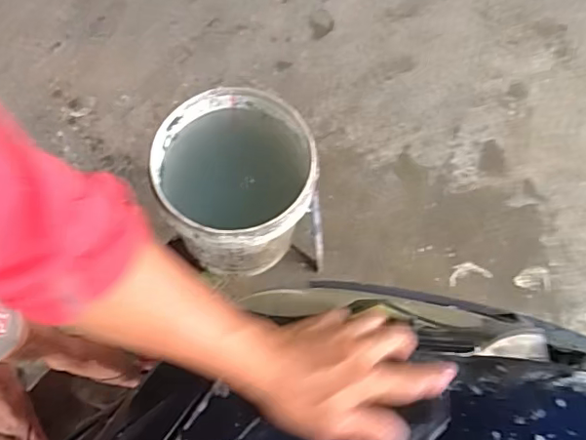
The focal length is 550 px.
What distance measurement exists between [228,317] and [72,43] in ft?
6.994

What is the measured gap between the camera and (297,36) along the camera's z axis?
7.366ft

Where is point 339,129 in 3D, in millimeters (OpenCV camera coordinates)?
(169, -339, 2077)

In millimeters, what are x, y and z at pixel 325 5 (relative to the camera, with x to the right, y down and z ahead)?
(131, -920, 2369)

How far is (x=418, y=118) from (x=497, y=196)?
40.2cm

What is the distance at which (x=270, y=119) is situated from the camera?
43.37 inches

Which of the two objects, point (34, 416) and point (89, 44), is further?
point (89, 44)

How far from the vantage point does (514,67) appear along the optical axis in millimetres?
2306

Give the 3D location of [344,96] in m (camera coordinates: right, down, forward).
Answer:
(0.193, -0.478, 2.144)

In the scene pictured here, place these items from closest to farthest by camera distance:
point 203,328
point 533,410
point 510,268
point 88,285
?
point 88,285 < point 203,328 < point 533,410 < point 510,268

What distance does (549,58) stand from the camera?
234.5cm

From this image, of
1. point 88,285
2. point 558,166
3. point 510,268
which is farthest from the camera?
point 558,166

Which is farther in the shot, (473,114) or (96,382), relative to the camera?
(473,114)

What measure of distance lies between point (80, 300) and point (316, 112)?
181.3cm

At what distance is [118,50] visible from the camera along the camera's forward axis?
2.161 meters

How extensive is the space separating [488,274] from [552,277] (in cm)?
22.3

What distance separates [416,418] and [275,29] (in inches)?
79.36

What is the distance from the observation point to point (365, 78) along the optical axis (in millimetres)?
2196

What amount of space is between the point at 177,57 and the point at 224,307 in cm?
192.8

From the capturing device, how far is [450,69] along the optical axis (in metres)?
2.252

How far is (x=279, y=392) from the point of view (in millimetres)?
440

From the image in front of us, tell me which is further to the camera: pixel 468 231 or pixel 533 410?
pixel 468 231

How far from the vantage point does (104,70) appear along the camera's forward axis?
212.1cm
